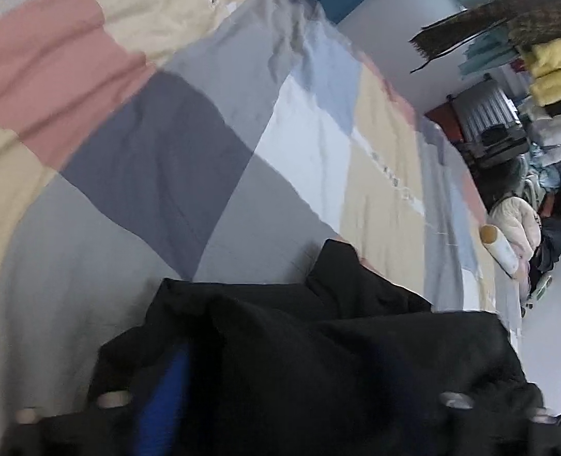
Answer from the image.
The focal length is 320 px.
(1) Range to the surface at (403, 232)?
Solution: 555mm
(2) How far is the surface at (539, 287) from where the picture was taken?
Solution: 1625mm
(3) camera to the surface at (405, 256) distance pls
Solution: 534mm
